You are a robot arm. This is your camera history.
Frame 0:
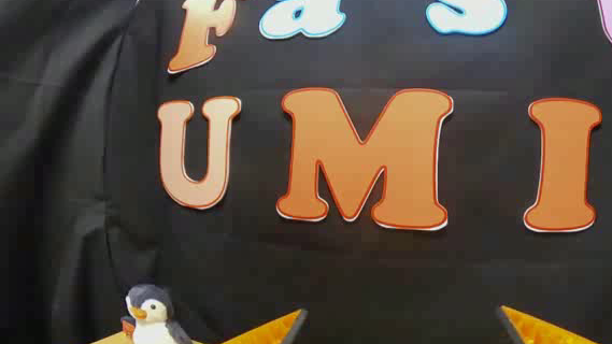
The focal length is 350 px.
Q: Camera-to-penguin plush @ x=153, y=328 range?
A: 60.7 cm, roughly.
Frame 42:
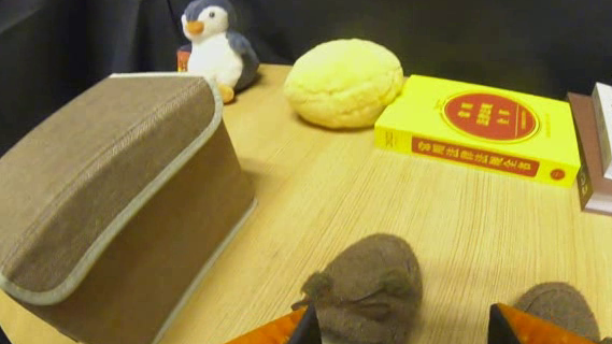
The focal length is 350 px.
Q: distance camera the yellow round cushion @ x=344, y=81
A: I'd say 46.2 cm.
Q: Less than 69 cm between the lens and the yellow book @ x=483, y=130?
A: yes
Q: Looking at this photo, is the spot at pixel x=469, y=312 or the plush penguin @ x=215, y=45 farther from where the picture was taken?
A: That's the plush penguin @ x=215, y=45.
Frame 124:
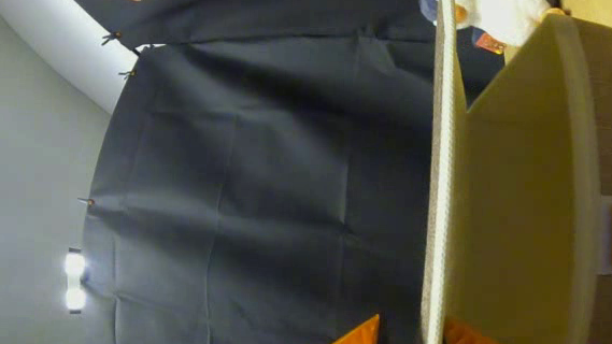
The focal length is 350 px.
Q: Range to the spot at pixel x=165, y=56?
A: About 120.8 cm from the camera.
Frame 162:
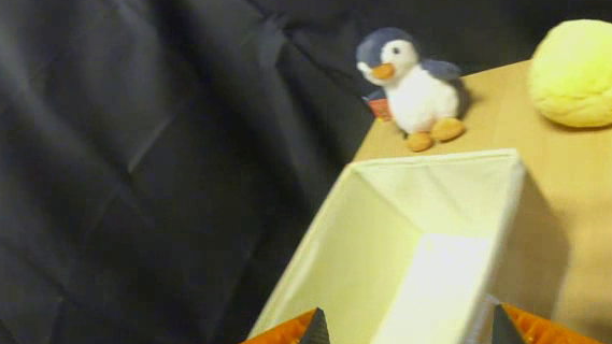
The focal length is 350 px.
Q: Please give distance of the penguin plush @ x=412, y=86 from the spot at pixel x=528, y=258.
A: roughly 37.1 cm
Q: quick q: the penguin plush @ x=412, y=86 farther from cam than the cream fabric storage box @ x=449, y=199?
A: yes
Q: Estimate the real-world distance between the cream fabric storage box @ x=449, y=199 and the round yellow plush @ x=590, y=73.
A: That's roughly 22.7 cm.
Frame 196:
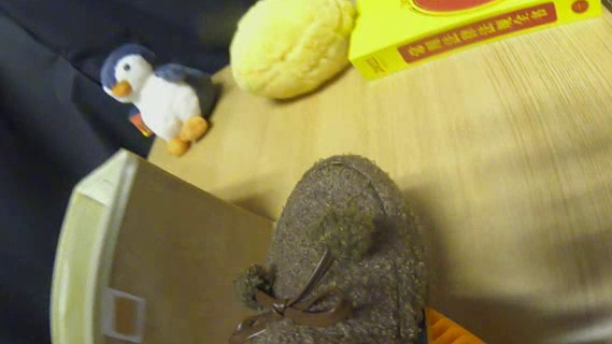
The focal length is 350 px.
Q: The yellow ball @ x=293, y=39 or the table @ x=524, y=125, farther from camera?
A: That's the yellow ball.
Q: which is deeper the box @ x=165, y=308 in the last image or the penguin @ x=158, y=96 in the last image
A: The more distant is the penguin.
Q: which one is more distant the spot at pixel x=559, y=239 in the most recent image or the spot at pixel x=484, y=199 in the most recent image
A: The more distant is the spot at pixel x=484, y=199 in the most recent image.
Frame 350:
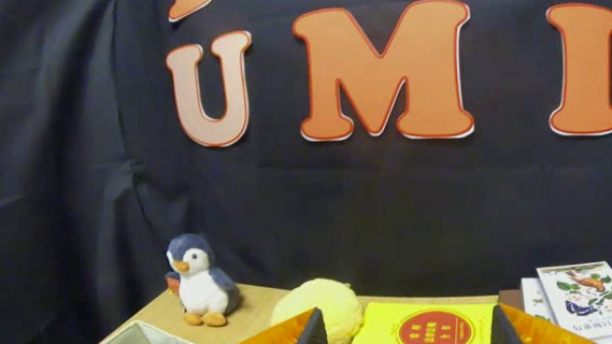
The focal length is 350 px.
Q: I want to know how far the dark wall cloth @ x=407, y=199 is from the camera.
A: 68.8 cm, roughly.
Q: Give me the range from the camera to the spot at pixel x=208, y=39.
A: Estimated at 83.8 cm.
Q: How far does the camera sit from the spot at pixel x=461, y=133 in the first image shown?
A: Somewhere near 63.1 cm.
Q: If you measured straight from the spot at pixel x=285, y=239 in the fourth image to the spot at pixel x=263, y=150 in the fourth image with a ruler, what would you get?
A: ~28.3 cm
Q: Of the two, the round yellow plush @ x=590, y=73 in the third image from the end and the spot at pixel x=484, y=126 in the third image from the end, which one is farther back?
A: I think the spot at pixel x=484, y=126 in the third image from the end.
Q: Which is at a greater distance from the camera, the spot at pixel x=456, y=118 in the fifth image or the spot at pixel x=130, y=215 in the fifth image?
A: The spot at pixel x=456, y=118 in the fifth image is the farther one.
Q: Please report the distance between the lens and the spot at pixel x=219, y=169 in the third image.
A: The camera is 102.4 cm from the spot at pixel x=219, y=169 in the third image.
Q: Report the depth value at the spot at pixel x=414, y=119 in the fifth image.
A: 30.1 cm or so.
